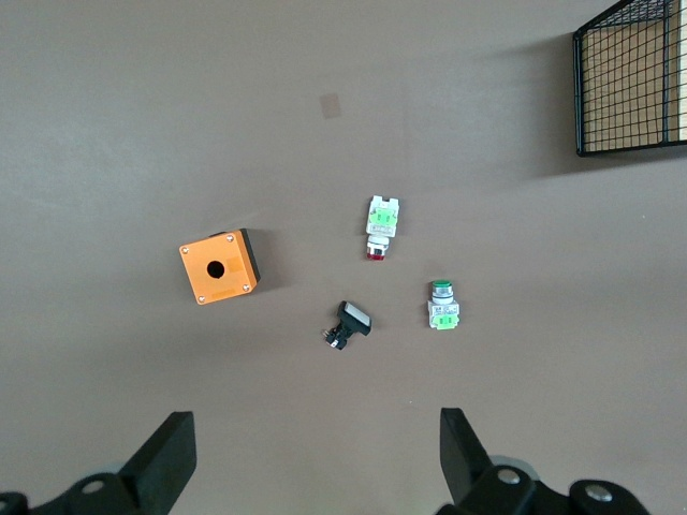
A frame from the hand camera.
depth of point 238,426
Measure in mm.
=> approximately 621 mm
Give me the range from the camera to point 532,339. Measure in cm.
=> approximately 60.4 cm
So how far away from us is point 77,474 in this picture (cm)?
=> approximately 63.1 cm
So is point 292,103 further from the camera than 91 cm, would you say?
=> no
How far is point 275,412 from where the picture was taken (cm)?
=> approximately 61.8 cm
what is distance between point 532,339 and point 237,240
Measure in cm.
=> approximately 43.8 cm
